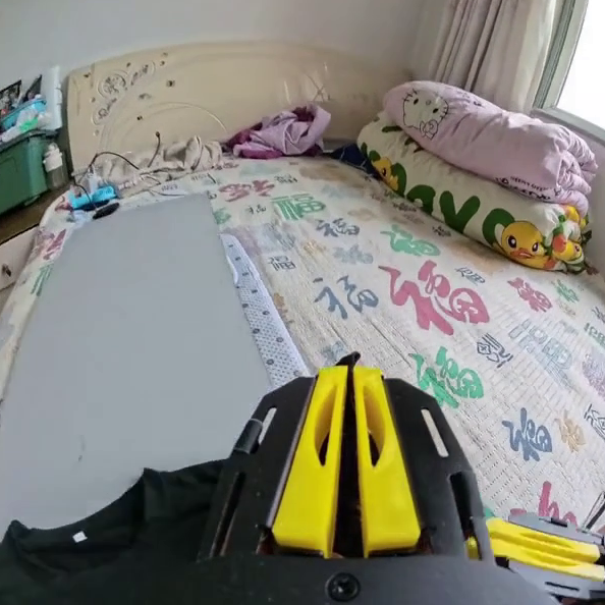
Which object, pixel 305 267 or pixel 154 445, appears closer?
pixel 154 445

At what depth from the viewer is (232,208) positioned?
0.91 m

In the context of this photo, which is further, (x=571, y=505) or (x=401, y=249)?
(x=401, y=249)

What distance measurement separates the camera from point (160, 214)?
867 millimetres

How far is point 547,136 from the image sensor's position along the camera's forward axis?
1.891 feet

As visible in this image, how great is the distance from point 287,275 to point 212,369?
0.27 meters

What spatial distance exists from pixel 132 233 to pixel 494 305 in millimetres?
977

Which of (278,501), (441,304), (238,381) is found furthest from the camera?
(441,304)

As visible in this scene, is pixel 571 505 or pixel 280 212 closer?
pixel 571 505

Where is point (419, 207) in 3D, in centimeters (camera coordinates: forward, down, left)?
(103.5, -38.6, -43.6)

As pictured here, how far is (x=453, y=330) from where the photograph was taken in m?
0.50

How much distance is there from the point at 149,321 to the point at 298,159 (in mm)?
1233

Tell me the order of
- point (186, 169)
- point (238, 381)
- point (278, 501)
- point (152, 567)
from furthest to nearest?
point (186, 169), point (238, 381), point (152, 567), point (278, 501)

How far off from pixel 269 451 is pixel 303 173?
4.270ft

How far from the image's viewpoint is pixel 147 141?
49.53 inches

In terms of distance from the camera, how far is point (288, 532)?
52 millimetres

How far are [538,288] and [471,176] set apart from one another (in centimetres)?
46.9

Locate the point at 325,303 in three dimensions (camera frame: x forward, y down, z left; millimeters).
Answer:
(537, 0, -42)

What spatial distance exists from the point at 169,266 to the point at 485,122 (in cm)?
105.6

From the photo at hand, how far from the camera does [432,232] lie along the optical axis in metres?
0.86

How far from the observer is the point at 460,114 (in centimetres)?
85.0

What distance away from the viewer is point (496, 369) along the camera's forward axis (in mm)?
422

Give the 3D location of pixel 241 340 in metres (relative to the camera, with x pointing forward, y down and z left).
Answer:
(0.451, 0.058, 0.097)
